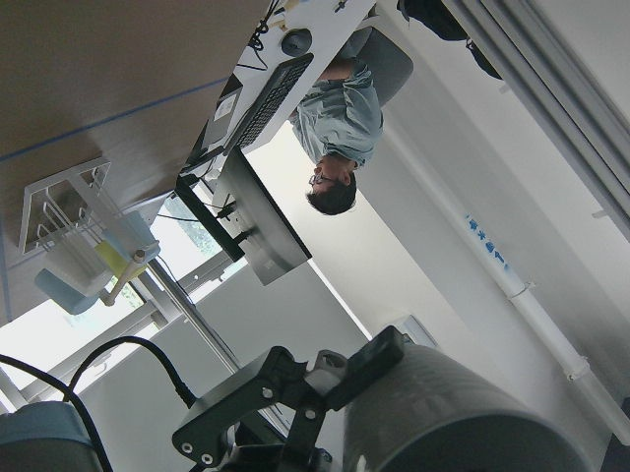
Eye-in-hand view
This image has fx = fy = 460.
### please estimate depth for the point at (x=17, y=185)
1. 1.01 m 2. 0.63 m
2

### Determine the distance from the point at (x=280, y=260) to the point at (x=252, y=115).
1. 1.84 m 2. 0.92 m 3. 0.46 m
3

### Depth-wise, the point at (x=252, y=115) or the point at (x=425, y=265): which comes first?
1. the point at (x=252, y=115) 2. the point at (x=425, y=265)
1

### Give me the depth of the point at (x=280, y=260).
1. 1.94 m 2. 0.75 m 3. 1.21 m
3

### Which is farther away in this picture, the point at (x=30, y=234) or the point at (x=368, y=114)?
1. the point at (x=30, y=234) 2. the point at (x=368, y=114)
2

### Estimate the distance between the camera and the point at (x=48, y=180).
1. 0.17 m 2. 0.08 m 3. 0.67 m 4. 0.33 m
3

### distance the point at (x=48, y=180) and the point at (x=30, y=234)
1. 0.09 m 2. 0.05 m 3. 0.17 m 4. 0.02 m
3

